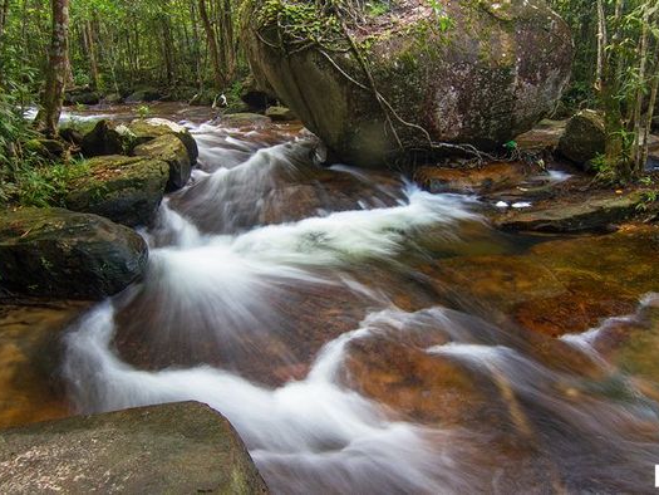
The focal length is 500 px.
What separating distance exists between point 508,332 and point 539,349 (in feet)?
1.03

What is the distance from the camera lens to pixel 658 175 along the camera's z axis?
7.65 meters

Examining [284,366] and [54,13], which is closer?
[284,366]

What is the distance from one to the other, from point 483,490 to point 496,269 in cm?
289

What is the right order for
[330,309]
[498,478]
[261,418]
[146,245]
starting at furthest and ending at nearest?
[146,245]
[330,309]
[261,418]
[498,478]

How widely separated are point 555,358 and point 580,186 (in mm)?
4728

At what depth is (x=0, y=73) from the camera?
595cm

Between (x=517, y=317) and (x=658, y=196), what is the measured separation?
3433 mm

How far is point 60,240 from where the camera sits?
451 cm

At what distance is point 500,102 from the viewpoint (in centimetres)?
773

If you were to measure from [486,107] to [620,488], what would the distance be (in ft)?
20.4

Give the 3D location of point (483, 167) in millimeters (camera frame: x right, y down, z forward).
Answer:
(2556, -1318, 8240)

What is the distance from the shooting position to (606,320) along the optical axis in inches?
163

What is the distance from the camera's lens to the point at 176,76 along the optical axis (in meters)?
22.4

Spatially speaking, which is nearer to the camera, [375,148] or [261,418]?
[261,418]

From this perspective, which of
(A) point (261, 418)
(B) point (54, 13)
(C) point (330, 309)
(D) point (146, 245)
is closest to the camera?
(A) point (261, 418)

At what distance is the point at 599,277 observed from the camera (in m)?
4.88

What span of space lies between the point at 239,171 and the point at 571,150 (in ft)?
18.7

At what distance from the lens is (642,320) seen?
13.5ft

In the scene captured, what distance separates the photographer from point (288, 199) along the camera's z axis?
7.55m

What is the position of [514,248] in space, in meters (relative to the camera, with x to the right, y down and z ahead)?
(2.17, 0.01, 5.84)

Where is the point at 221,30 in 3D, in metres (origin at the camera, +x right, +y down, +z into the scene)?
(-3.86, -7.78, 18.25)

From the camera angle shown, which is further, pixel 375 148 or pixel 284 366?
pixel 375 148
